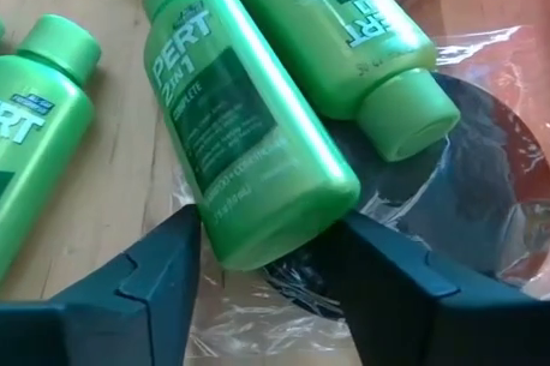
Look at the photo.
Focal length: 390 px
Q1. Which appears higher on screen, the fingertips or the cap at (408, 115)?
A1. the cap at (408, 115)

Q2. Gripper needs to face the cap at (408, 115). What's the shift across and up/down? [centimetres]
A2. right 3.7, then up 2.8

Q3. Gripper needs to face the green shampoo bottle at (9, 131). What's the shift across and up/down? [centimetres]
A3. left 7.2, then up 2.3

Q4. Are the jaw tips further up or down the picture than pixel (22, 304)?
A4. up

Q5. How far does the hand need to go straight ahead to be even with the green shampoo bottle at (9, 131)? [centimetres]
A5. 0.6

